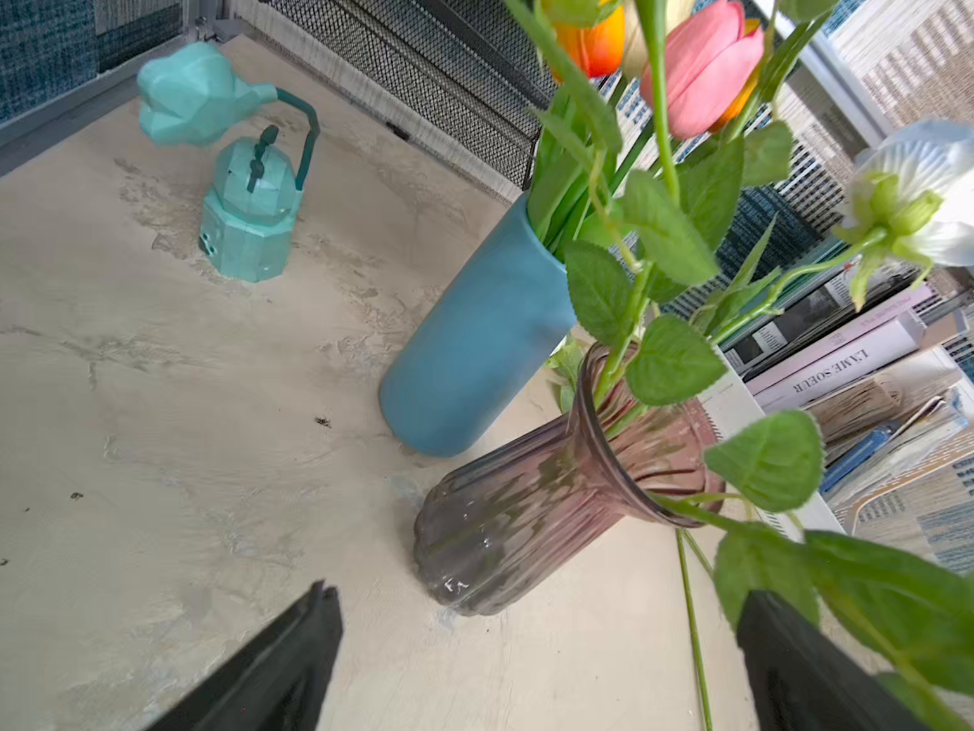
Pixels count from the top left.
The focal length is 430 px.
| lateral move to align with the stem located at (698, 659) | Right by 15.2 cm. |
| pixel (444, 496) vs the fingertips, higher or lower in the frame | Higher. |
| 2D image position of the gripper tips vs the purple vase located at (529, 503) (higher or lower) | Lower. |
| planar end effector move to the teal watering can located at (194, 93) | Left by 15.5 cm; up by 10.5 cm. |
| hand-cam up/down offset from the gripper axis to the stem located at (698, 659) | Down by 34.2 cm. |
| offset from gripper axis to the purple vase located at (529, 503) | Left by 0.9 cm; down by 8.0 cm. |
